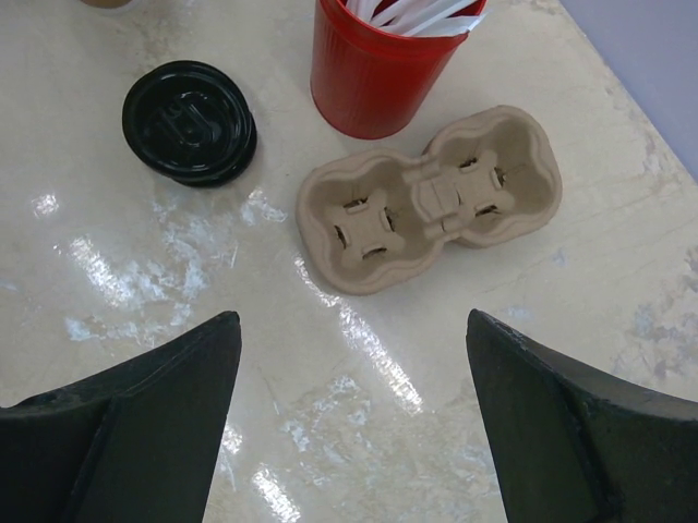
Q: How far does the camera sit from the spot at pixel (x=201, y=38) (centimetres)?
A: 38.6 centimetres or so.
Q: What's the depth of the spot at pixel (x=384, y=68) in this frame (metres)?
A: Roughly 0.281 metres.
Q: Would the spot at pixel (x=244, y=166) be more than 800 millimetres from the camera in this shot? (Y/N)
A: N
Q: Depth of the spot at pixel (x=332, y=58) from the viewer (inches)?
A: The spot at pixel (x=332, y=58) sits about 11.8 inches away.
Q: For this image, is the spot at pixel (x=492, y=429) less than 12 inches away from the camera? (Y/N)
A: Y
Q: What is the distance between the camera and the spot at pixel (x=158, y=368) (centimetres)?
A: Roughly 9.2 centimetres from the viewpoint.
